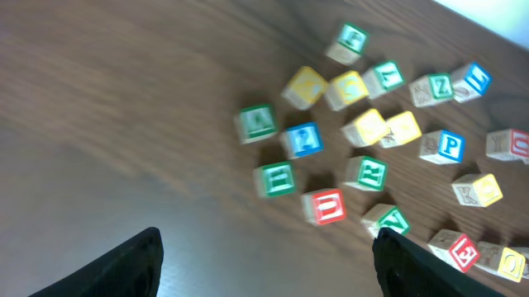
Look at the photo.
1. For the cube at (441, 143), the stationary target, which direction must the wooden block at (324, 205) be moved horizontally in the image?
Right.
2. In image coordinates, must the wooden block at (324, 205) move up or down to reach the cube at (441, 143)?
Up.
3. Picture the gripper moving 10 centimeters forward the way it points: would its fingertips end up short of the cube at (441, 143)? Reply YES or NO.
YES.
